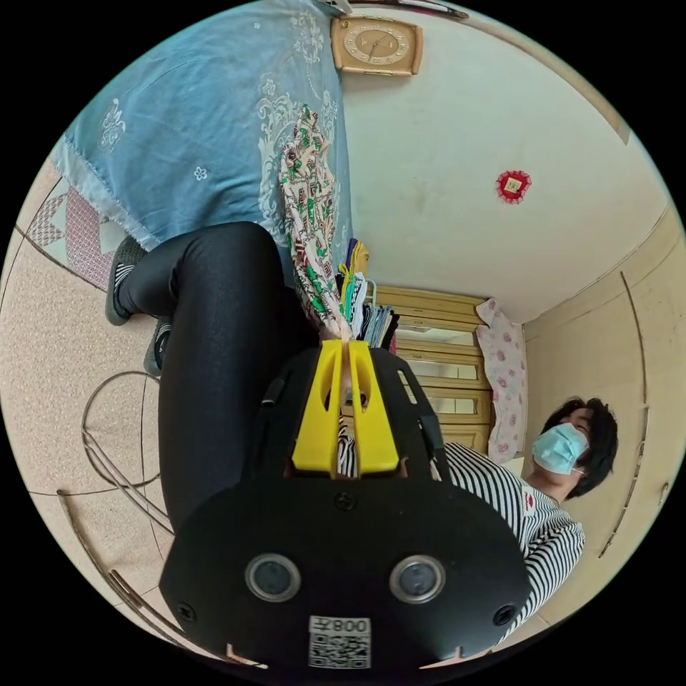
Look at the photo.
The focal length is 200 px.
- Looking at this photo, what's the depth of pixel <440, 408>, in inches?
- About 76.4 in
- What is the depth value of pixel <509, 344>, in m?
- About 2.008 m
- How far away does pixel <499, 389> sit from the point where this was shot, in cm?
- About 178.7 cm
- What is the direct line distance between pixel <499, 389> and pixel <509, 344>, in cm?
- About 64.9 cm
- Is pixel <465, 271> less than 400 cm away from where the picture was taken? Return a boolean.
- True
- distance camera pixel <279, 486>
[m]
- About 0.049 m
